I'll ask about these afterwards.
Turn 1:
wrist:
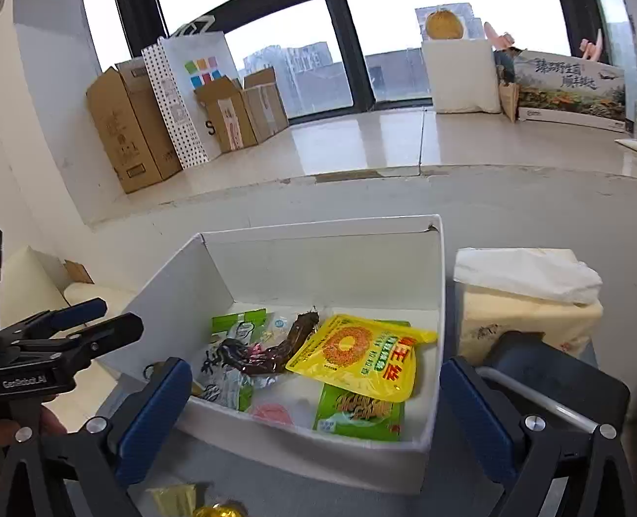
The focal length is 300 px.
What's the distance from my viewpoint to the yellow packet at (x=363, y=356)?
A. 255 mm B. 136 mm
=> A
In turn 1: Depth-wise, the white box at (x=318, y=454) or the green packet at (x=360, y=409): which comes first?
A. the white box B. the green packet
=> A
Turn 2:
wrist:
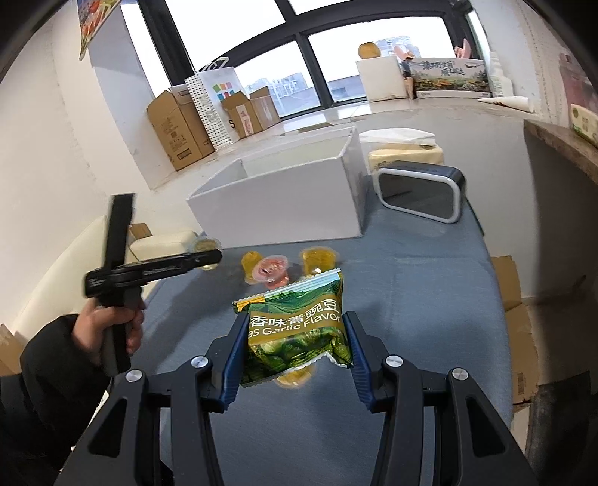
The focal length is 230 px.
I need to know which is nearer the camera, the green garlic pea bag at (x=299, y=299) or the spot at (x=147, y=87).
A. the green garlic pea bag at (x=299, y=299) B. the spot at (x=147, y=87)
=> A
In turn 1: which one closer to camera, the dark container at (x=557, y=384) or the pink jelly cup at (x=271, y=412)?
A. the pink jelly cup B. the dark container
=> B
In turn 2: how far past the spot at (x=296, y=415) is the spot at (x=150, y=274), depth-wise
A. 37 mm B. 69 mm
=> A
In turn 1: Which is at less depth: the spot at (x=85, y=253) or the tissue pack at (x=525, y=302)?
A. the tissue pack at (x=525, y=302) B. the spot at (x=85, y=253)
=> A
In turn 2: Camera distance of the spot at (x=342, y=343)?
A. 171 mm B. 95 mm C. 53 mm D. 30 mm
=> B
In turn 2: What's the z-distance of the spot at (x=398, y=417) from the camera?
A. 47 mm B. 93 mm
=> A
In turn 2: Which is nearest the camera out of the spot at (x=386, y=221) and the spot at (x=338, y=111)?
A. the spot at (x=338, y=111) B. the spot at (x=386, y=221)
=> B
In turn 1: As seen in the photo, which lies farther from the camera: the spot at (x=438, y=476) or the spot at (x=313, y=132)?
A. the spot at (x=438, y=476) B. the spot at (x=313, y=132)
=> B
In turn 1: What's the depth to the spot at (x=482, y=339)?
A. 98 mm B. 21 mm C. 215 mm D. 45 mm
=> C
